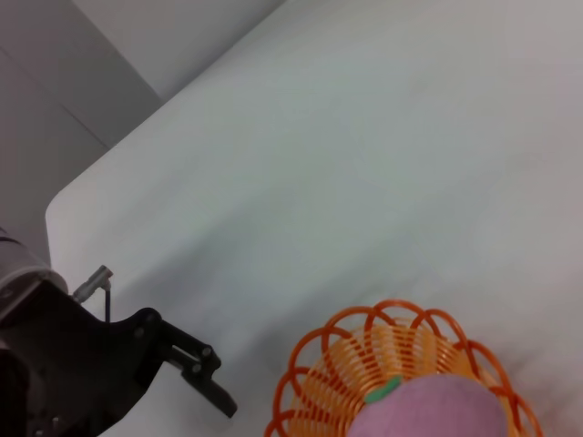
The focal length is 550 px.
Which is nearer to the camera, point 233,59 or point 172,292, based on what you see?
point 172,292

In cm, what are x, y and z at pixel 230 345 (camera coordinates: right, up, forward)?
(-4.9, -9.0, 39.6)

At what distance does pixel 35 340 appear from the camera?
322mm

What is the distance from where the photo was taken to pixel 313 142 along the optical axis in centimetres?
49.3

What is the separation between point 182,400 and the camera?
38.8 cm

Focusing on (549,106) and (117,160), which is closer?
(549,106)

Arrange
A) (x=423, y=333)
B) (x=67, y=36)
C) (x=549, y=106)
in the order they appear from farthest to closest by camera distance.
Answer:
(x=67, y=36), (x=549, y=106), (x=423, y=333)

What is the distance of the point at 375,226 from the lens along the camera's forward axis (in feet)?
1.292

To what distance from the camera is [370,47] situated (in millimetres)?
539

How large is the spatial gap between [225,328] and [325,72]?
0.283 meters

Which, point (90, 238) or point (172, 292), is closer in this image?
point (172, 292)

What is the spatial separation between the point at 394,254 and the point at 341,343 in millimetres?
84

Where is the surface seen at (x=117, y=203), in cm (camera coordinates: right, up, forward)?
(-19.9, 1.8, 61.2)

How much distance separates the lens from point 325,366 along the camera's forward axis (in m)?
0.313

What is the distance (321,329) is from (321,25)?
41.5 cm

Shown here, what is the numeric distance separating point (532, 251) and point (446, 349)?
0.285ft

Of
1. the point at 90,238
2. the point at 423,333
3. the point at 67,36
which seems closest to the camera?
the point at 423,333

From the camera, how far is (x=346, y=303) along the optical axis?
365mm

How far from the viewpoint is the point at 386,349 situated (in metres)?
0.304

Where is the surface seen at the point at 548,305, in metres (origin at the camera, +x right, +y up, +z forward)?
(0.133, -0.046, 0.296)

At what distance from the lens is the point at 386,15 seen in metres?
0.557

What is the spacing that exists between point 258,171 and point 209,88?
8.15 inches
